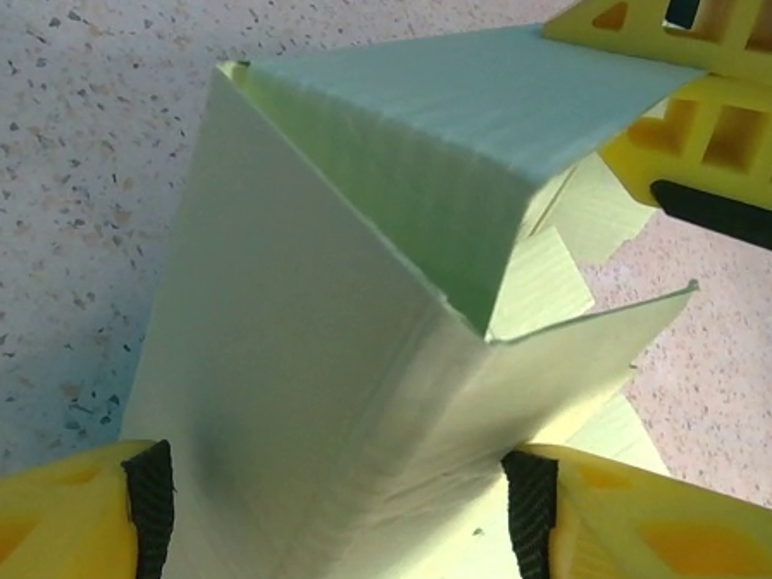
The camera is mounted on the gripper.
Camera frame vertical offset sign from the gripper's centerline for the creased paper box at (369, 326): up
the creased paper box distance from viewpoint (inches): 3
